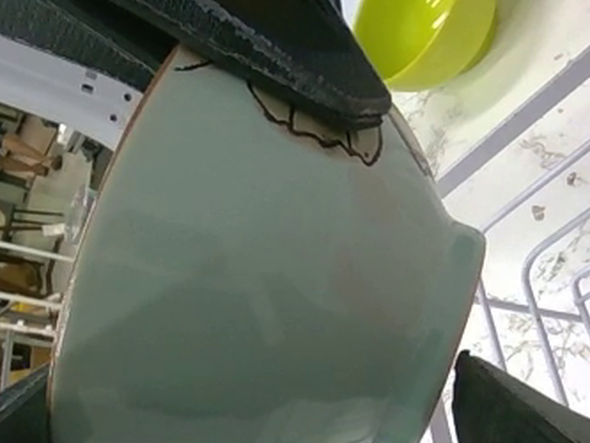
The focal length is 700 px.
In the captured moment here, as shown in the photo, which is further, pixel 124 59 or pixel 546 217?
pixel 546 217

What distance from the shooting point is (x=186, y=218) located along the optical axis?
0.359 feet

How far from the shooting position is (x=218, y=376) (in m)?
0.11

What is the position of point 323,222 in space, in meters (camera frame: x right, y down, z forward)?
(0.005, 0.000, 0.117)

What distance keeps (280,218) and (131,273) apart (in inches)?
1.00

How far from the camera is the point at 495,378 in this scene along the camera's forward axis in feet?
0.41

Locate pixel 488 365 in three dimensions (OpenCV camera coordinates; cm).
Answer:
(3.8, 2.9, 13.7)

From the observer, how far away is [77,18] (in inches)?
4.63

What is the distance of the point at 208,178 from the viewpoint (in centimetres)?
11.1

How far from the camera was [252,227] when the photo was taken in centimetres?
11.2

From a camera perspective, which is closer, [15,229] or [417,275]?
[417,275]

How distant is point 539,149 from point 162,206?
0.34 m

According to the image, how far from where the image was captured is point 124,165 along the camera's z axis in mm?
108

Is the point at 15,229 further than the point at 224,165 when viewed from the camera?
Yes

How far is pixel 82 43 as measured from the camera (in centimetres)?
12.1

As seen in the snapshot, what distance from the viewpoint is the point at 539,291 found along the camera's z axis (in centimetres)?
37.1

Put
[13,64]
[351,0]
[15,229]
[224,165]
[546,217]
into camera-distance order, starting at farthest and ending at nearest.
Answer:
1. [15,229]
2. [351,0]
3. [13,64]
4. [546,217]
5. [224,165]

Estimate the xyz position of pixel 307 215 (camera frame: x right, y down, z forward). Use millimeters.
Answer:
(2, -1, 116)

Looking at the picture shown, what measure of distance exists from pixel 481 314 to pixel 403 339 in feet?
0.96

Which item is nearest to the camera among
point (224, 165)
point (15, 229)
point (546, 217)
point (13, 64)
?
point (224, 165)

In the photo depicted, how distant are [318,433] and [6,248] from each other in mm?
4354

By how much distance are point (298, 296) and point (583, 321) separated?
0.816ft
